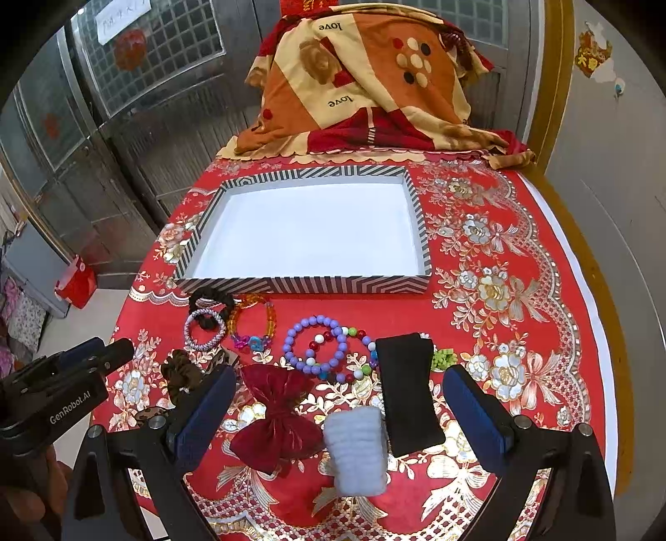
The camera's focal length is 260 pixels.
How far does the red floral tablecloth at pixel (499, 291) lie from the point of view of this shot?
28.0 cm.
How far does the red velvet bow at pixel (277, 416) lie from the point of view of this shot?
22.0 cm.
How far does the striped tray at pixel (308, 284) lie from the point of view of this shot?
28.7 cm.
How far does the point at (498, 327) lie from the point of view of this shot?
25.7 cm.
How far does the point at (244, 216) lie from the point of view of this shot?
40.1 cm.
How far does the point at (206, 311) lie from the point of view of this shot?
28.8 cm.
